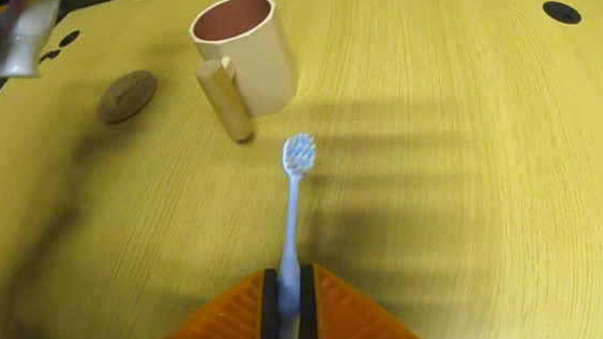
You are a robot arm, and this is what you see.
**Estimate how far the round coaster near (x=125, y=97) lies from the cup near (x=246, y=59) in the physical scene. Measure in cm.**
20.7 centimetres.

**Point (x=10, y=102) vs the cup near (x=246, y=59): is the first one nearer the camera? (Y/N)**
N.

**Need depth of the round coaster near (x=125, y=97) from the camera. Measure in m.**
0.375 metres.

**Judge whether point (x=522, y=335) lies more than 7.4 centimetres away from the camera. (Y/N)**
Y.

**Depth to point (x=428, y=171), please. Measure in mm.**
253 millimetres.

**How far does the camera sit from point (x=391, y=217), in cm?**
24.2 centimetres.

